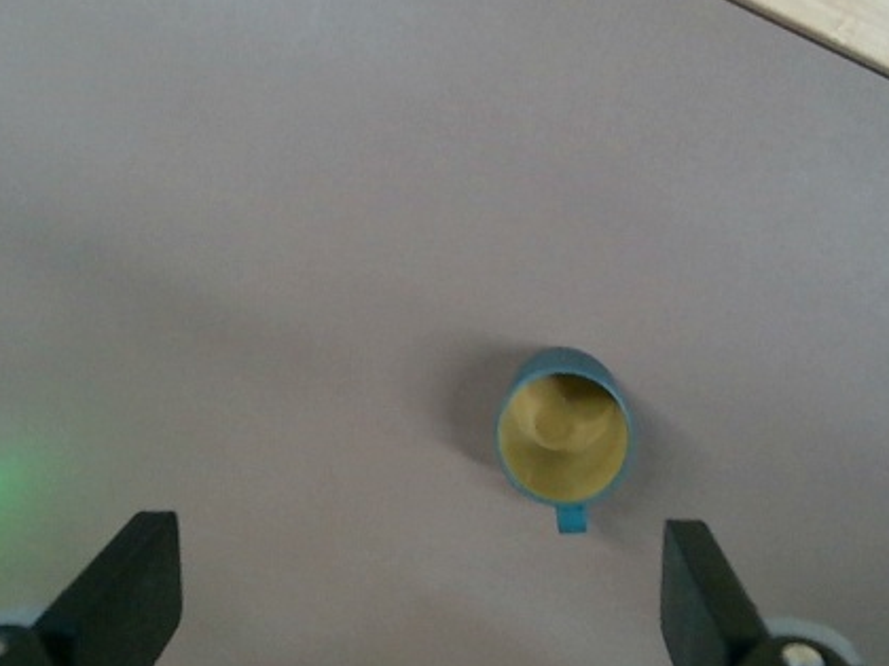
- the cup L/R of the gripper: right
- fingertip approach offset of the cup: 40 centimetres
